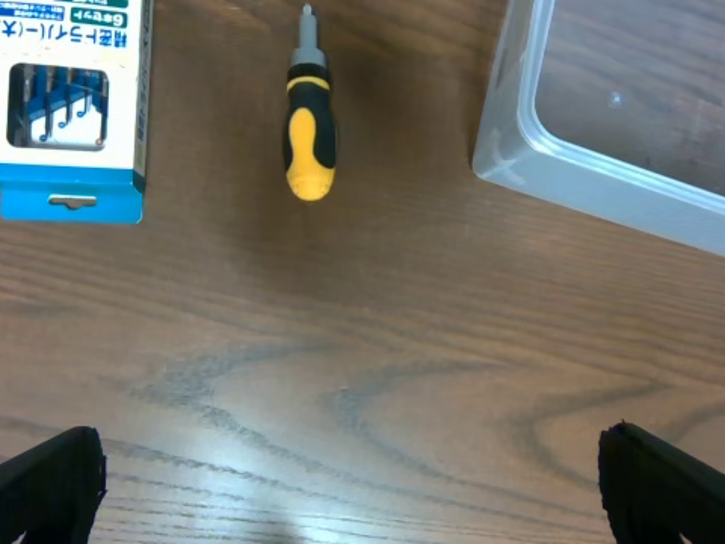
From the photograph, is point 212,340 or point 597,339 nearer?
point 212,340

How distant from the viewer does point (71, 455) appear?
0.084 meters

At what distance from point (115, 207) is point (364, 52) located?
0.173m

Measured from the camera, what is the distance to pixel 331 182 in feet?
0.893

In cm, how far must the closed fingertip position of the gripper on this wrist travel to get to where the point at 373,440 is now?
20.5

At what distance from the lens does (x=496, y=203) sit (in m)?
0.308

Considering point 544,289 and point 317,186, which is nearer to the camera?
point 317,186

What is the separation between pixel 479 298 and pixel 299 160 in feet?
0.446

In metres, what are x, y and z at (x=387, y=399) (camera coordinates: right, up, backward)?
(0.015, -0.076, -0.292)

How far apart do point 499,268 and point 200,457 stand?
0.685 feet

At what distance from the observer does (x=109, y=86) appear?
10.20 inches

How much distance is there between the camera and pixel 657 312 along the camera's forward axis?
31.9 cm

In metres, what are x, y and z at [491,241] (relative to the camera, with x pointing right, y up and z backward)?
(0.080, 0.019, -0.306)

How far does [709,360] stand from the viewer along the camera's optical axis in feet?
1.057

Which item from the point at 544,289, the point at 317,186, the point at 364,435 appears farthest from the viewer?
the point at 544,289

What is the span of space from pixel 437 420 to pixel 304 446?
8.0 cm

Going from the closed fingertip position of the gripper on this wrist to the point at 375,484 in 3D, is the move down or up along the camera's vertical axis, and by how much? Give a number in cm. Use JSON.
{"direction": "down", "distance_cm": 9.1}

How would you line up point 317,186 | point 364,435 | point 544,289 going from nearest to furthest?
point 317,186 → point 364,435 → point 544,289

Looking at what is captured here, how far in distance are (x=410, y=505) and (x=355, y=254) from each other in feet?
0.501

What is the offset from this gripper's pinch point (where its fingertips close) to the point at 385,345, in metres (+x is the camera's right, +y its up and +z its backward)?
(0.015, -0.010, -0.198)

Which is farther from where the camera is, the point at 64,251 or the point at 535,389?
the point at 535,389

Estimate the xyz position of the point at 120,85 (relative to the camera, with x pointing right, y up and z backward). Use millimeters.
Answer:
(-129, 99, -260)

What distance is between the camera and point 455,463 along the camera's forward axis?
0.969 ft

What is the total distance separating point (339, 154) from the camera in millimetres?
297

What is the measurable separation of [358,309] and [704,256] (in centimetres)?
23.6

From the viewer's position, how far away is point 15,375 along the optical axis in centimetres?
26.5

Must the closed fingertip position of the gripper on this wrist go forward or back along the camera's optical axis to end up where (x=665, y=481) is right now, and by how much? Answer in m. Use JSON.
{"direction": "back", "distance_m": 0.020}
